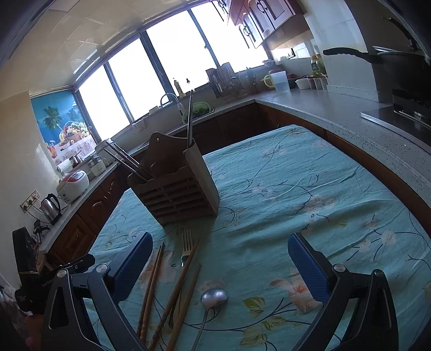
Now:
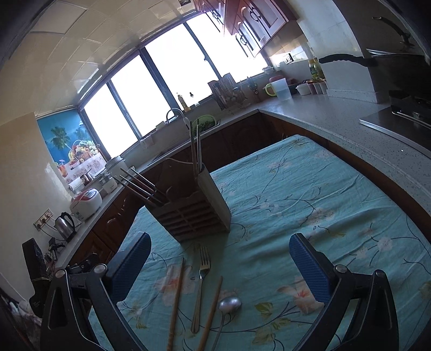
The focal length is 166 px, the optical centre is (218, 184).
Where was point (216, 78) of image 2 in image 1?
[214, 66]
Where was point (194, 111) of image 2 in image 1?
[189, 97]
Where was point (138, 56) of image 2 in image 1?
[138, 39]
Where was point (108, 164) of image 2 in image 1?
[98, 146]
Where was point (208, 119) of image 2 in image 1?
[202, 106]
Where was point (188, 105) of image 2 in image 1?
[184, 91]
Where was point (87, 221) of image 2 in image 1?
[73, 204]
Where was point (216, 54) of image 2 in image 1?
[217, 43]
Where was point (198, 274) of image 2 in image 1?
[180, 261]
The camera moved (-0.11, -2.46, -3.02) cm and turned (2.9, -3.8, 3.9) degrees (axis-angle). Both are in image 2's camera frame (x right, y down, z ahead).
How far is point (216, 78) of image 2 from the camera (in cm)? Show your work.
Same point in image 1: (214, 66)
Lens distortion: too large to triangulate
Depth by eye ≈ 168.3 cm
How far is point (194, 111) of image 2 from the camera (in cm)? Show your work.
Same point in image 1: (189, 97)
Lens distortion: too large to triangulate
Depth by eye ≈ 170.7 cm
